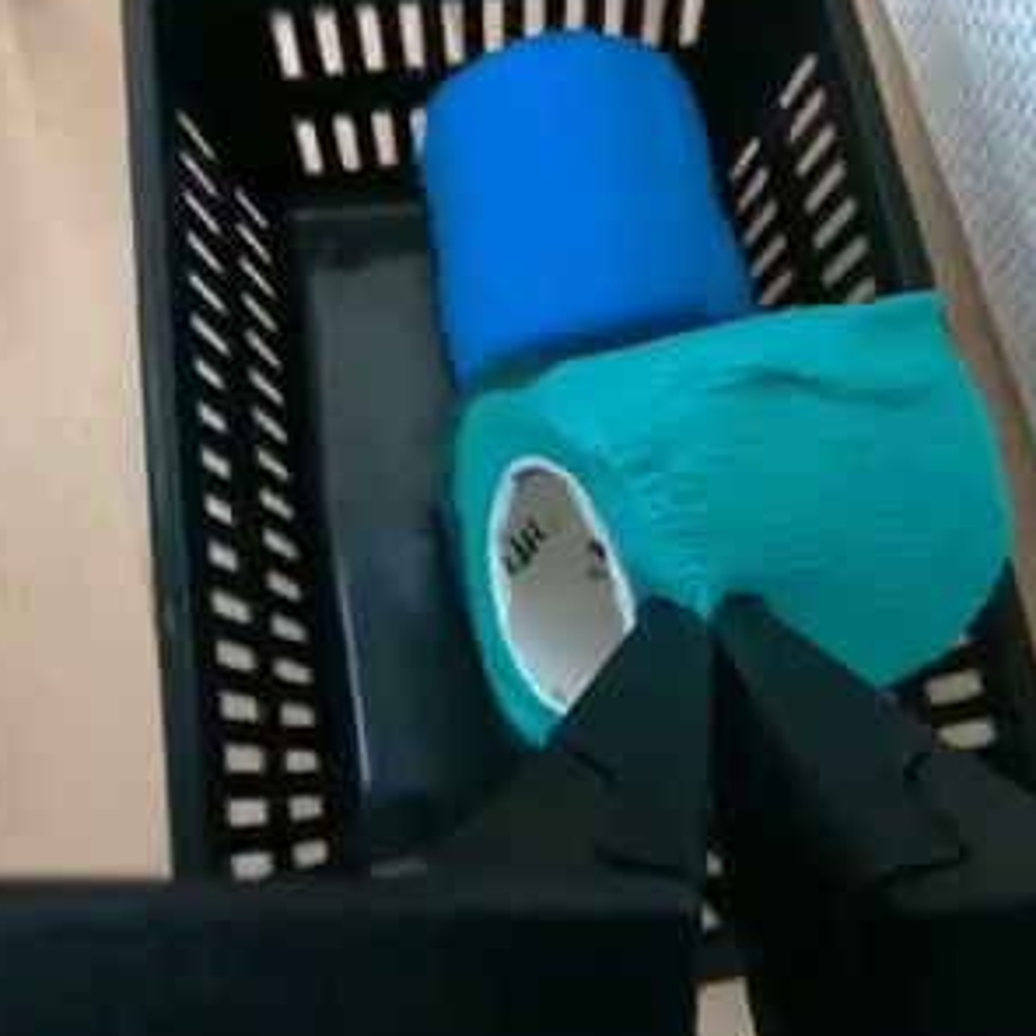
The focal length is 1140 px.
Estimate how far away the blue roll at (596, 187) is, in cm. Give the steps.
True size ~ 4.5 cm
Opposite edges: (432, 227), (708, 160)
Size in the image = sqrt((708 - 432)**2 + (227 - 160)**2) = 284 px
Distance = focal length * true size / size in the image = 1140 * 4.5 / 284 = 18.1 cm
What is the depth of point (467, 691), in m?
0.190
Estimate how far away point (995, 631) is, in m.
0.156
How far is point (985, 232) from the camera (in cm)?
22.5
